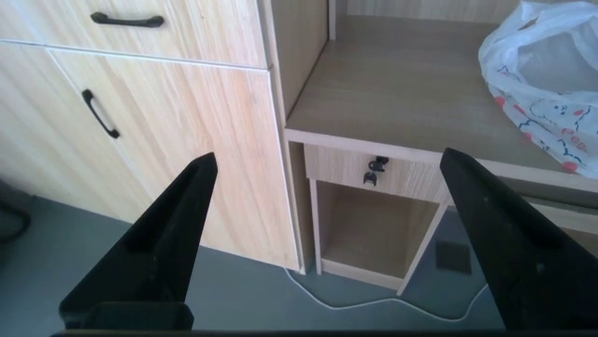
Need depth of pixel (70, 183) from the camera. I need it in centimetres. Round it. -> 93 centimetres from the camera.
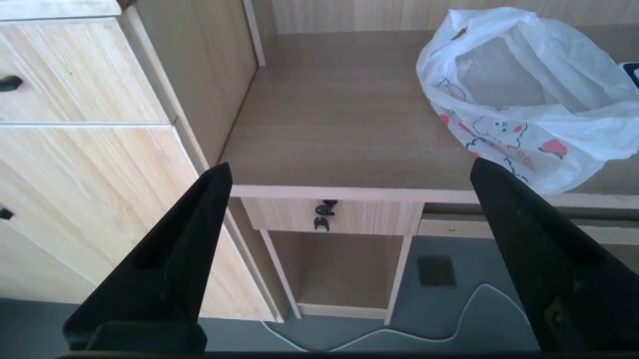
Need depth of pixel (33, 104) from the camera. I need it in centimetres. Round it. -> 38 centimetres from the camera.
